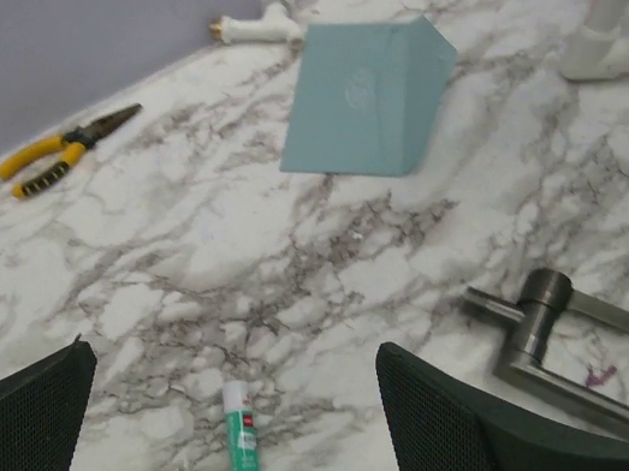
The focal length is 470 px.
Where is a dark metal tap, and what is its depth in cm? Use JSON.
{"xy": [549, 294], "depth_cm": 32.2}
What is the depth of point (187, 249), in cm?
41.5
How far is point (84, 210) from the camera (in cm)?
45.3
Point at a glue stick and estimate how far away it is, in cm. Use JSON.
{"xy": [242, 435], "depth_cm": 31.5}
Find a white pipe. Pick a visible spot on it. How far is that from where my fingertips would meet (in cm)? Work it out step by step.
Where the fingertips would meet: at (234, 354), depth ≈ 14.9 cm
White pipe: at (273, 27), depth ≈ 51.7 cm
Forward = object depth - fingertip depth = 51.7 - 14.9 = 36.8 cm
Right of the fingertips ≈ 2.7 cm
Down from the fingertips ≈ -31.4 cm
Straight-line distance = √(forward² + right² + down²) = √(36.8² + 2.7² + (-31.4)²) = 48.5 cm
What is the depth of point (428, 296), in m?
0.36
